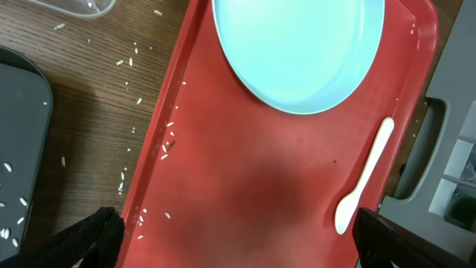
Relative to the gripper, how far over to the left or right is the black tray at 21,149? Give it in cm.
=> Left 14.3 cm
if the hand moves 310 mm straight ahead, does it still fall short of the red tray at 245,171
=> No
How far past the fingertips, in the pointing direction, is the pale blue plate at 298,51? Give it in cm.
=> 17.1 cm
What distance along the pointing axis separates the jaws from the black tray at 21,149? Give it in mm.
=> 67 mm
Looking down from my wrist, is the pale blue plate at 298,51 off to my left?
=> No
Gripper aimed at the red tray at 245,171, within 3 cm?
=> No
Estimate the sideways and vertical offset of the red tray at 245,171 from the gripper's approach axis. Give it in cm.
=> Right 0.8 cm, then down 6.3 cm
